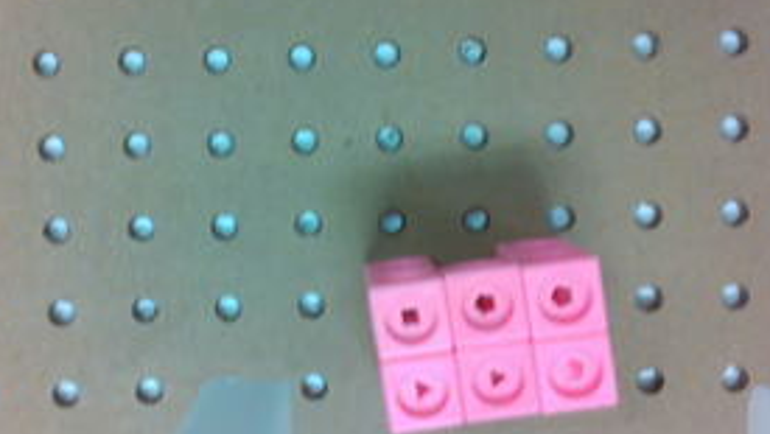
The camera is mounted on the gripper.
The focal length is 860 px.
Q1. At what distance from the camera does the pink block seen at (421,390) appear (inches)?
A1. It's roughly 8.7 inches from the lens.

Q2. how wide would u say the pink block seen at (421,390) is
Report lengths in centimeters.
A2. Something like 1.8 centimeters.

